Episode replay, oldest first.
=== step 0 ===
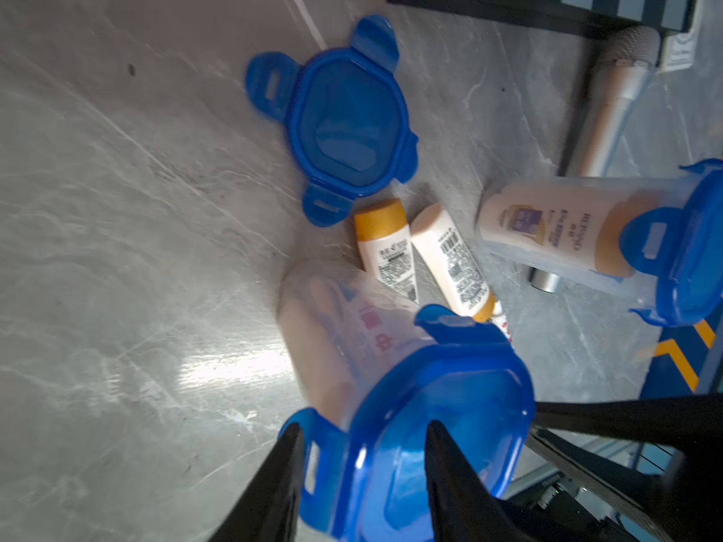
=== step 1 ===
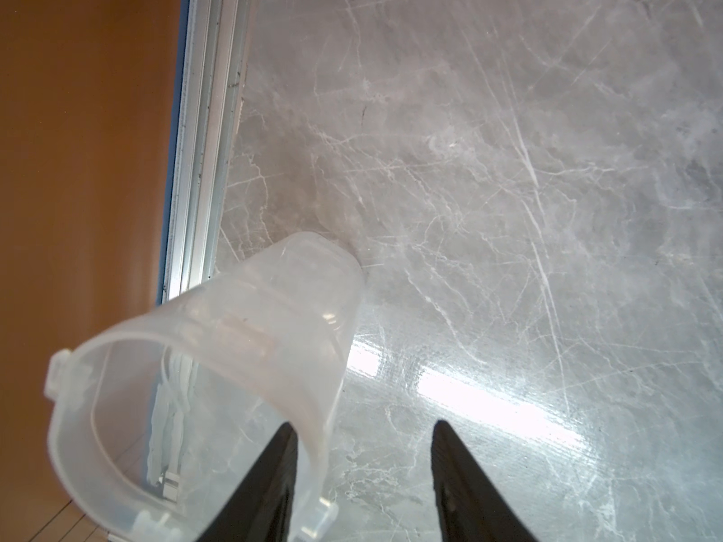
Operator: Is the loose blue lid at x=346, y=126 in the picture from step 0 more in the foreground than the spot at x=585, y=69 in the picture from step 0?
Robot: yes
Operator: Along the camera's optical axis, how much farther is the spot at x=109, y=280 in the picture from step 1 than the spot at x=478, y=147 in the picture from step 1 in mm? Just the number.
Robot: 52
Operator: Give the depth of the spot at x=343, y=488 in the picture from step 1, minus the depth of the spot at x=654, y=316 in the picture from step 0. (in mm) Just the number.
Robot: 90
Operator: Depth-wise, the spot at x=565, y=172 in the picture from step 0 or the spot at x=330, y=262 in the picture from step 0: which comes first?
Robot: spot at x=330, y=262 in the picture from step 0
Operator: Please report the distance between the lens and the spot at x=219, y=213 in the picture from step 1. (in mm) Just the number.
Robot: 215
